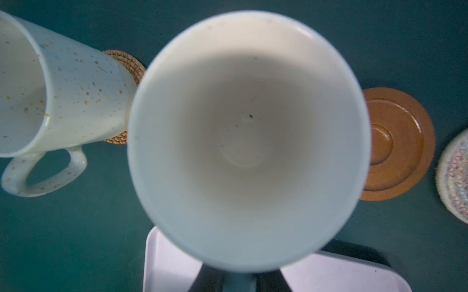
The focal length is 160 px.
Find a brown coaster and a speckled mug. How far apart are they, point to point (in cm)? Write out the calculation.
Brown coaster: pixel (400, 144), depth ~ 16.9 cm
Speckled mug: pixel (76, 88), depth ~ 11.7 cm
Difference in the image plane ~ 28.7 cm
Depth difference = 16.9 - 11.7 = 5.2 cm
Total distance = sqrt(difference in the image plane**2 + depth difference**2) = sqrt(28.7**2 + 5.2**2) = 29.2 cm
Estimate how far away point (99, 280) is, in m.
0.239
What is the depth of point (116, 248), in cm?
23.0
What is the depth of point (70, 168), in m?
0.163
